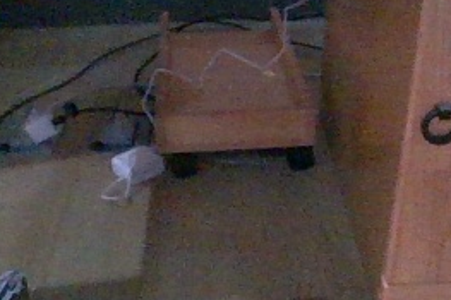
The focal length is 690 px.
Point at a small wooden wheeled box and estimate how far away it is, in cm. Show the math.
Location: (220, 103)
Edge pixels: (156, 96), (307, 88)
Size in pixels = √((307 - 156)² + (96 - 88)²) = 151 px
Physical size ≈ 26.7 cm
Depth = focal length × physical size / size in pixels = 690 × 26.7 / 151 = 122.0 cm
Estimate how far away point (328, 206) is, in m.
1.039
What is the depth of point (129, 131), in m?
1.253
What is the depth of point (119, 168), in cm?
111.7
